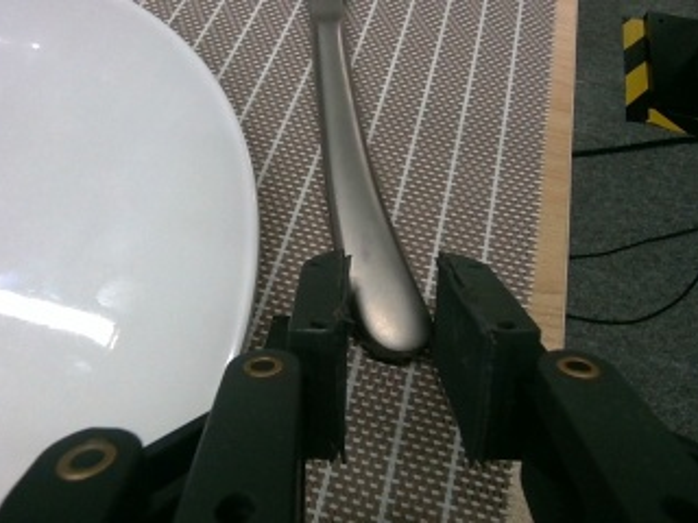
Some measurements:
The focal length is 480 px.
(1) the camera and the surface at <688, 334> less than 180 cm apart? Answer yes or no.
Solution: Yes.
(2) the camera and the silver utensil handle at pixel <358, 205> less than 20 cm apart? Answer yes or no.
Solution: Yes.
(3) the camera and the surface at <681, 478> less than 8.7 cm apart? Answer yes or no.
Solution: Yes.
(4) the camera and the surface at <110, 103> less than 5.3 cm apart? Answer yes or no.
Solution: No.
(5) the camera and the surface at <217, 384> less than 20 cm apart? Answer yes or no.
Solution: Yes.
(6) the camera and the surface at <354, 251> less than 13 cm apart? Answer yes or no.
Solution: Yes.
